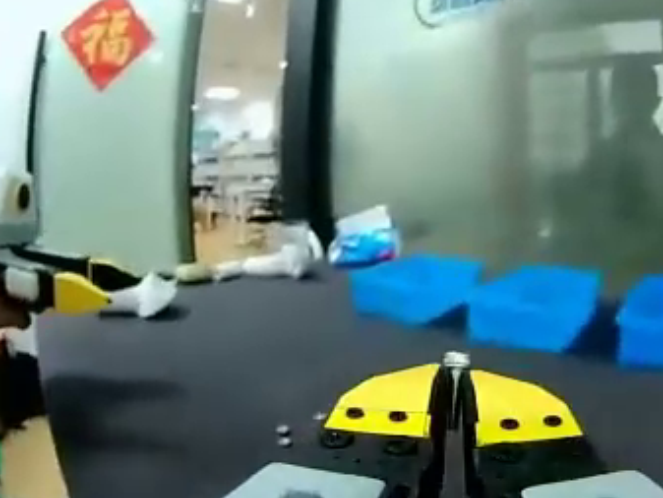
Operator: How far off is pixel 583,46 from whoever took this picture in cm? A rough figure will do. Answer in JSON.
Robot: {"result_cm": 51}
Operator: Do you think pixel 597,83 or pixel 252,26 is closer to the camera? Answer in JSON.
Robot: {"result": "pixel 597,83"}
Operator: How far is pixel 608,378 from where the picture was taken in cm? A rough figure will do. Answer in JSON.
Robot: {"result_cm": 29}
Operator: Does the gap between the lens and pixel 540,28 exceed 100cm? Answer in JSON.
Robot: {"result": false}
